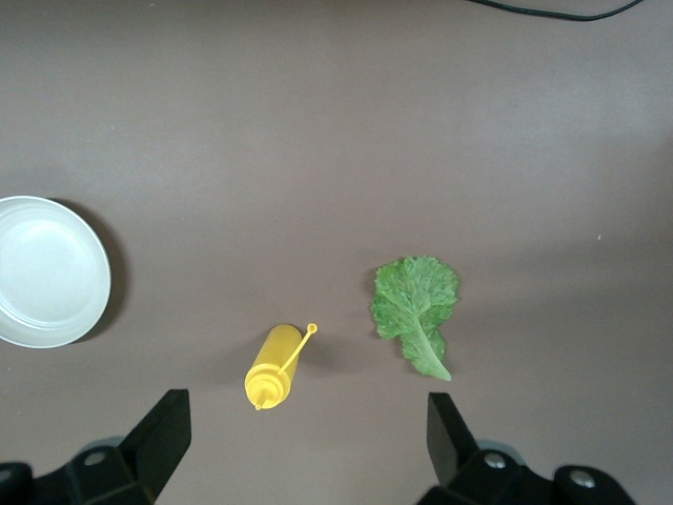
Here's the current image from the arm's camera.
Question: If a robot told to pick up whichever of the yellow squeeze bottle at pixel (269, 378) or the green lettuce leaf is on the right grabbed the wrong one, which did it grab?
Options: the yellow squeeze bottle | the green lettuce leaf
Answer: the yellow squeeze bottle

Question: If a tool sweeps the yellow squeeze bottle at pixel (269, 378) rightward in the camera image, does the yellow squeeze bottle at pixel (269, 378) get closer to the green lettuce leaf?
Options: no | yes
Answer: yes

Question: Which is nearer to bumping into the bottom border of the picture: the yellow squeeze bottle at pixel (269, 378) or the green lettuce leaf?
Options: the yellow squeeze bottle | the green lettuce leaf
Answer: the yellow squeeze bottle

